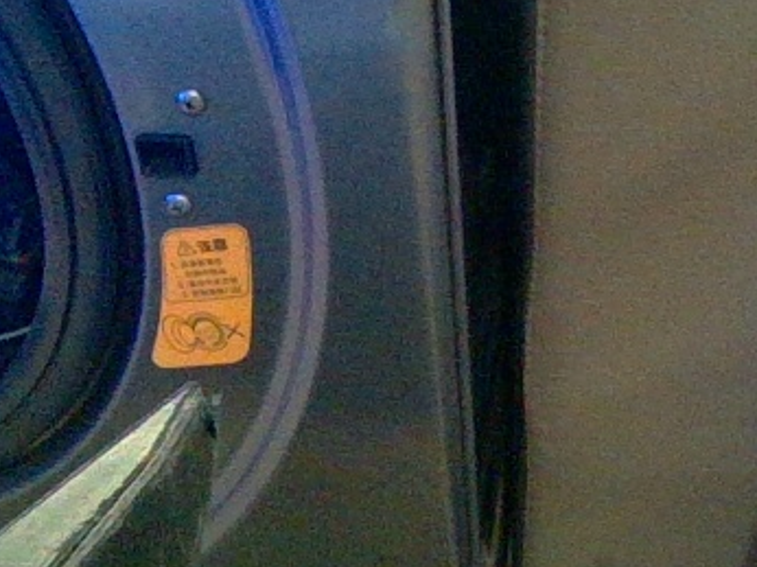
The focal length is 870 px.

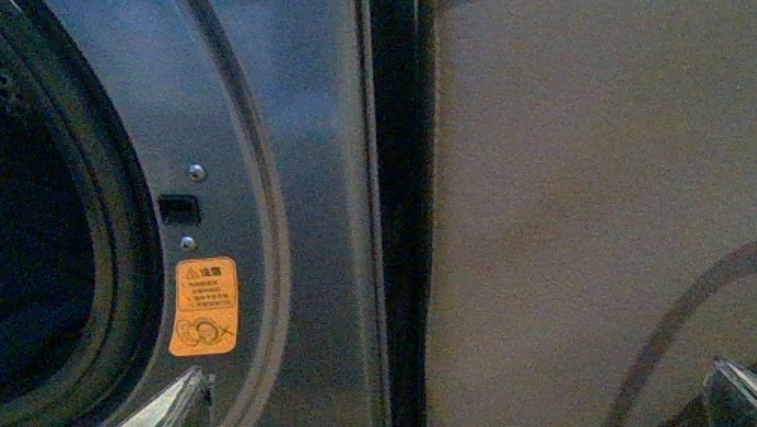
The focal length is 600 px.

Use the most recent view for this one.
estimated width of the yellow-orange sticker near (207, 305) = 1.3 in.
